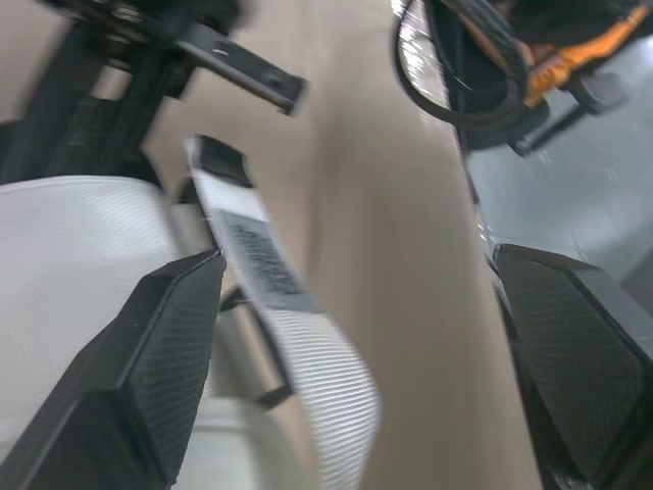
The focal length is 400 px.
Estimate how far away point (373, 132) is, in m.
0.260
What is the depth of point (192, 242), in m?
0.127
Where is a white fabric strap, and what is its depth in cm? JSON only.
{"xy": [334, 387], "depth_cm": 9.4}
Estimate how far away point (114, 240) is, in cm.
11.3
